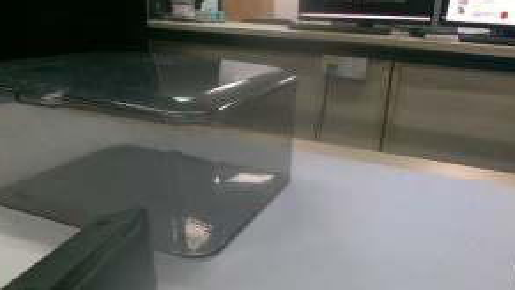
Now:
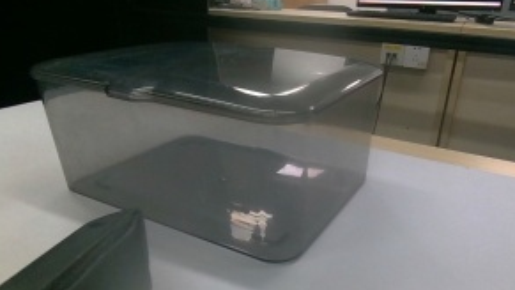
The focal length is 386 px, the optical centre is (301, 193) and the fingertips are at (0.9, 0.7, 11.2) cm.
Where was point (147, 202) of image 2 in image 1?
[70, 209]
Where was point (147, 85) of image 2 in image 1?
[58, 91]
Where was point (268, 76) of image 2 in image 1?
[183, 81]
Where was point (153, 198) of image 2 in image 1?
[76, 205]
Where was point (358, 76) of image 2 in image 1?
[272, 80]
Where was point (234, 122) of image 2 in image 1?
[145, 124]
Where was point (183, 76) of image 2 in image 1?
[97, 82]
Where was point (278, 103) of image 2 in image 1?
[188, 105]
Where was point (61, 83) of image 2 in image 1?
out of view
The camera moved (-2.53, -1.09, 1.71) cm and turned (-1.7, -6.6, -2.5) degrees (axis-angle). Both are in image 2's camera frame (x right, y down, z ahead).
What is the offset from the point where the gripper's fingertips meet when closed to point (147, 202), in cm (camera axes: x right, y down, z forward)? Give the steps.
Same point in image 1: (70, 209)
Lens distortion: small, but the point shifts too little to triangulate reliably
Estimated depth ≈ 28.0 cm
Right of the camera = (x − centre x) × depth ÷ focal length = (147 − 301) × 28.0 ÷ 386 = -11.2 cm
Down from the camera = (y − centre y) × depth ÷ focal length = (202 − 193) × 28.0 ÷ 386 = 0.7 cm
From the fingertips = (right, down, depth) − fingertips = (-11.2, 0.7, 28.0) − (0.9, 0.7, 11.2) = (-12.1, 0.0, 16.8) cm
If I closed now, would that point be between the fingertips? no
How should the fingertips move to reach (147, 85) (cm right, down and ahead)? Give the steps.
Same point in image 1: (58, 91)
Lens distortion: small
With the camera's turn undone = (58, 91) rotated by (1.7, 6.6, 2.5) degrees = (119, 76)
Shift in x = 119 − 147 = -28 px
Pixels from centre = 119 − 301 = -182 px
Depth = (focal length × move right − pixels from centre × move ahead) ÷ shift = (386 × (-2.53) − (-182) × 1.71) ÷ (-28) = (-976.58 − (-311.22)) ÷ (-28) = -665.36 ÷ (-28) = 23.8 cm
Right of the camera = (x − centre x) × depth ÷ focal length = (147 − 301) × 23.8 ÷ 386 = -9.5 cm
Down from the camera = (y − centre y) × depth ÷ focal length = (85 − 193) × 23.8 ÷ 386 = -6.7 cm
From the fingertips = (right, down, depth) − fingertips = (-9.5, -6.7, 23.8) − (0.9, 0.7, 11.2) = (-10.4, -7.4, 12.6) cm
If I closed now, would that point be between the fingertips? no
